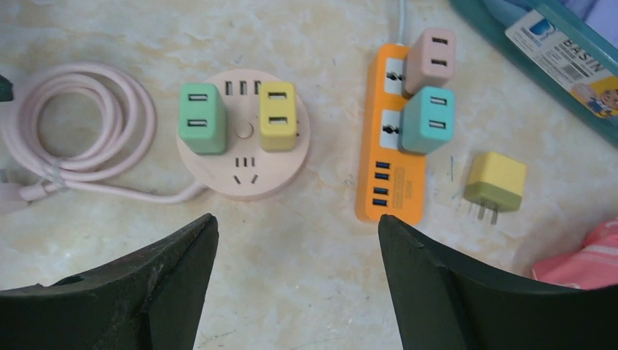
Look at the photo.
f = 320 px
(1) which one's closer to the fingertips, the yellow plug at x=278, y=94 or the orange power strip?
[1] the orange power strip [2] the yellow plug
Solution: 2
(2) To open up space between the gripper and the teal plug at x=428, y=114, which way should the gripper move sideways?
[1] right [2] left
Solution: 2
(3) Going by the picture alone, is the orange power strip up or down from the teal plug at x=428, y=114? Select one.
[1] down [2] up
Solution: 1
